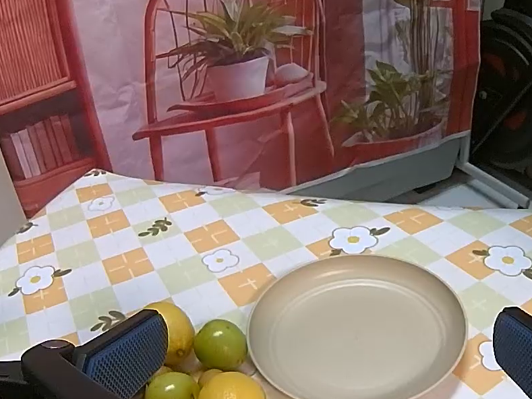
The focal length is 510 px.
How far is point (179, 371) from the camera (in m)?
0.427
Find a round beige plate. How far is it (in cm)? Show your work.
Pixel: (357, 332)
Opposite edges: (247, 337), (467, 330)
Size in the image = √((467 − 247)² + (337 − 330)²) = 220 px
Actual size ≈ 19.7 cm
Depth = focal length × actual size / size in the image = 510 × 19.7 / 220 = 45.7 cm
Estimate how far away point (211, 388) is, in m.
0.350
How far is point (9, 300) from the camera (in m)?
0.504
